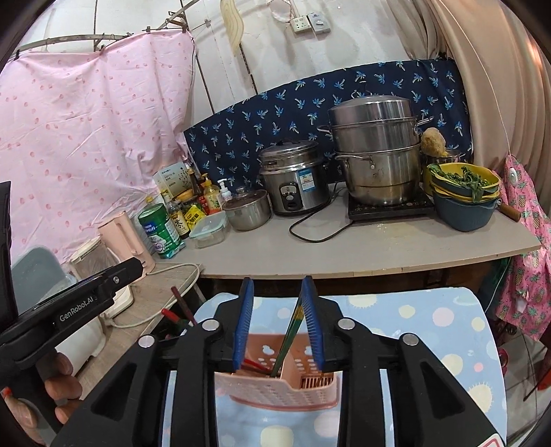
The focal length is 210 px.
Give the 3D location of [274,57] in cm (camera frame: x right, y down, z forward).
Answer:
(-0.5, -84.0, 85.2)

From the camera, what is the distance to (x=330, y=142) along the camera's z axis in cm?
89.2

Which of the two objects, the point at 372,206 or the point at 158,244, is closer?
the point at 372,206

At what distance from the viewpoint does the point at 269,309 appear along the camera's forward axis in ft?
1.525

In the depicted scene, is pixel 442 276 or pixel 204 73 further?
pixel 204 73

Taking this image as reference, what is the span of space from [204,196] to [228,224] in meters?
0.215

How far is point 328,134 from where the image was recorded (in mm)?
880

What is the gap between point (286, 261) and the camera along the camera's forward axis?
57.4 centimetres

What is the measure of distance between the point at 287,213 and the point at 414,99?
2.472 feet

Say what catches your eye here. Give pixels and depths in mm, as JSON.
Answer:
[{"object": "green chopstick", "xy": [292, 331], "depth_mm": 215}, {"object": "cloth-covered table", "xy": [432, 327], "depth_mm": 283}, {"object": "pink perforated basket", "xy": [276, 390], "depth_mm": 198}]

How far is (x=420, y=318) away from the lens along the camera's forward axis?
0.312 m

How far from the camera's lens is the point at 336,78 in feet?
2.418

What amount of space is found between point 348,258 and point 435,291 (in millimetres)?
233

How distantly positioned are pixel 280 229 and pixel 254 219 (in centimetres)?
11.9

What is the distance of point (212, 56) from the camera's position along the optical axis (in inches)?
36.02

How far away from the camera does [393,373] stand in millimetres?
59

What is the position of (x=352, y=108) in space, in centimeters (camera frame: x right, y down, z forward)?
(20.5, -31.1, 49.6)

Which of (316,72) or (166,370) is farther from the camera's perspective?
(316,72)
